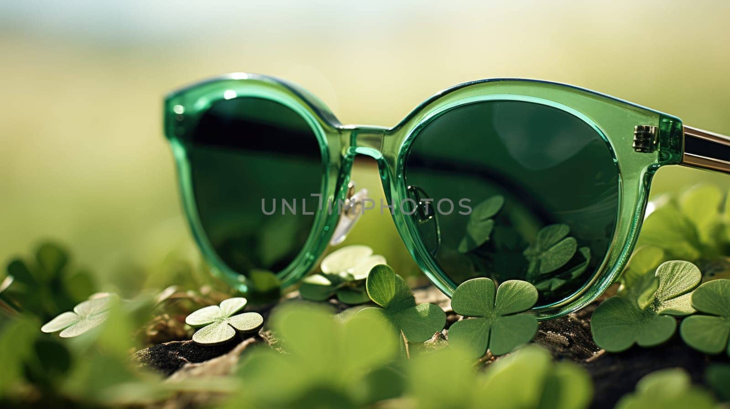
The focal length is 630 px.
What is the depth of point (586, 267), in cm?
15.7
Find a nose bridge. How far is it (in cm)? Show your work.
Location: (364, 140)
Opposite edges: (342, 135), (382, 143)
Apparent size = √((382 - 342)² + (143 - 135)²) = 41 px
Physical size ≈ 1.2 cm
Distance from the camera = focal length × physical size / apparent size = 630 × 1.2 / 41 = 18.4 cm
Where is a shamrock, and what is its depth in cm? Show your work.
Location: (646, 309)
Opposite edges: (597, 343), (700, 272)
Apparent size = √((700 - 597)² + (343 - 272)²) = 125 px
Physical size ≈ 2.5 cm
Distance from the camera = focal length × physical size / apparent size = 630 × 2.5 / 125 = 12.6 cm
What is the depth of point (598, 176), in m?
0.157
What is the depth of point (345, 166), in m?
0.197
